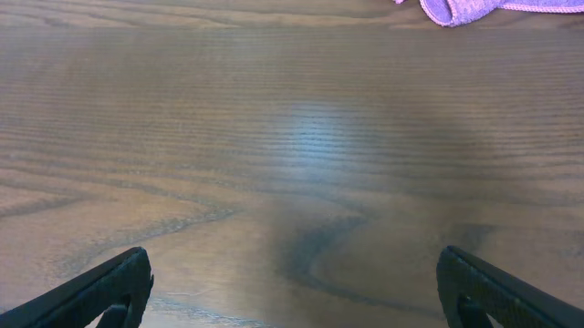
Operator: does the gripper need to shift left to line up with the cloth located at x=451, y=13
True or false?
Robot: false
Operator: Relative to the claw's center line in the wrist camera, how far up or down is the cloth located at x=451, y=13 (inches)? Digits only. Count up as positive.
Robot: 3.3
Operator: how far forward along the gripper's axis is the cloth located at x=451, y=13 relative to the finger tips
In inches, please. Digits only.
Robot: 8.6
